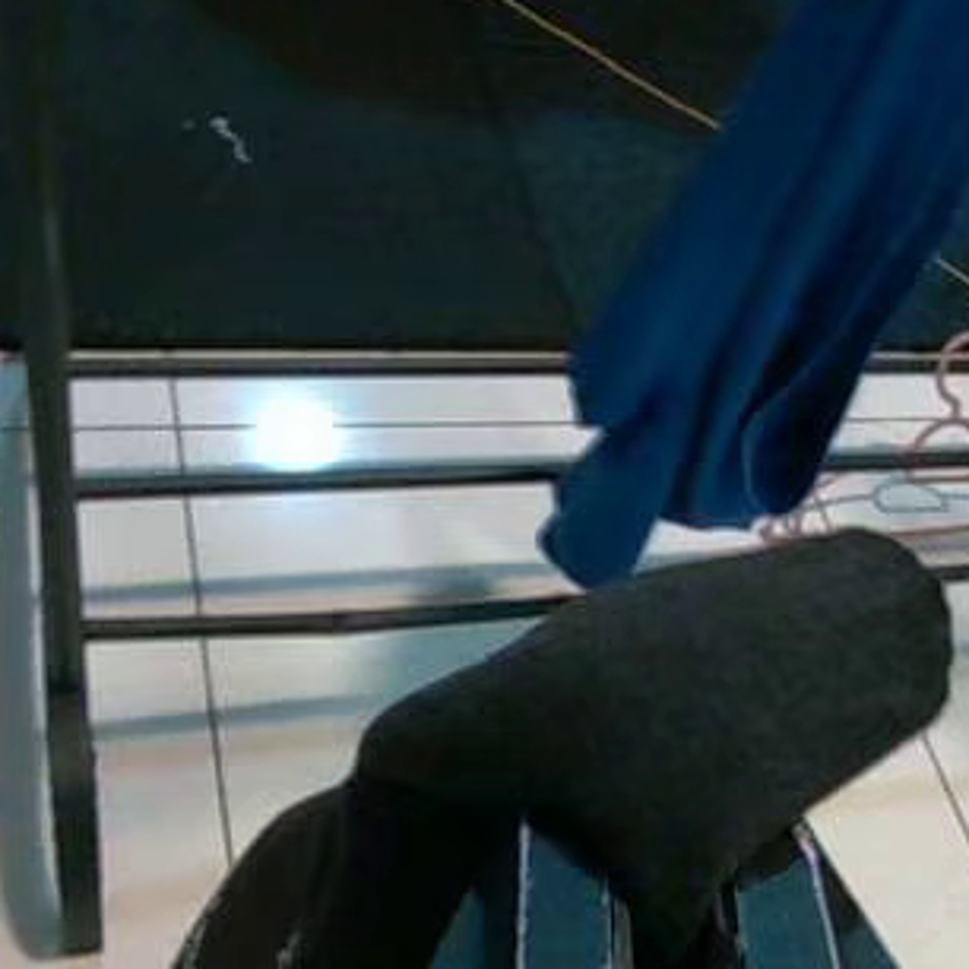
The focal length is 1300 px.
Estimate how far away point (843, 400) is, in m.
0.689
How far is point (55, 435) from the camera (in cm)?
75.6
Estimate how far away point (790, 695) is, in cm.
9.1
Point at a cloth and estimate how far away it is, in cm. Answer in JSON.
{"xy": [714, 375], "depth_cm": 68.8}
